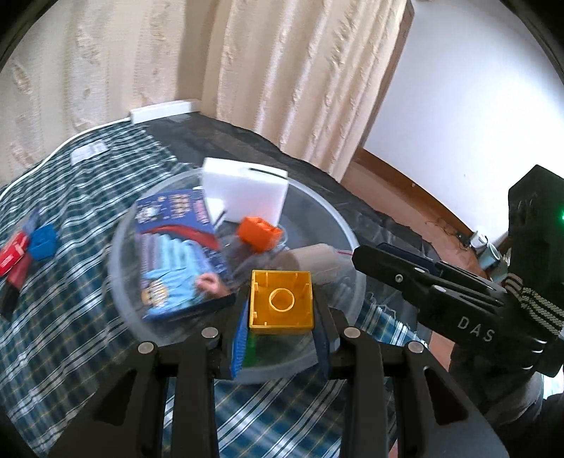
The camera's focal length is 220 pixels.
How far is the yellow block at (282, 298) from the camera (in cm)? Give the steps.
Physical size ≈ 3.3 cm
Opposite edges: (281, 334), (283, 270)
Size in the image = √((283 − 281)² + (334 − 270)²) = 64 px
Distance = focal length × physical size / size in the image = 220 × 3.3 / 64 = 11.3 cm
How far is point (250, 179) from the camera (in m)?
0.20
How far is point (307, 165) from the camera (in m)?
0.35
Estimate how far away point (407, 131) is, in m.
1.86
